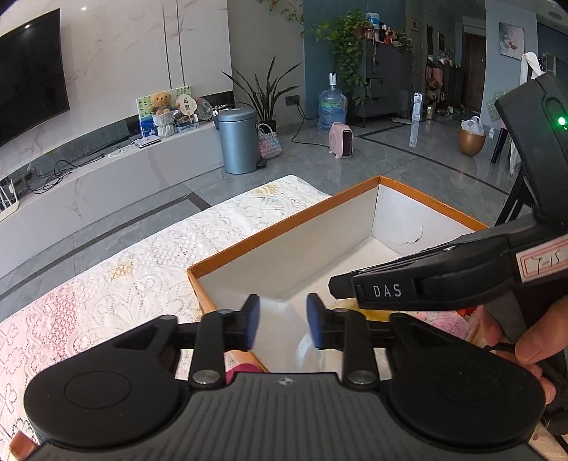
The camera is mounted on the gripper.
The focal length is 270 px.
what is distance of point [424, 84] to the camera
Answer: 10 feet
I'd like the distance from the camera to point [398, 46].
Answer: 7 feet
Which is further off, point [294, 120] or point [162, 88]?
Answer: point [294, 120]
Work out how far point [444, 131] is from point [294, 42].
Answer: 6 feet
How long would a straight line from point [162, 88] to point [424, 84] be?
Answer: 12 feet
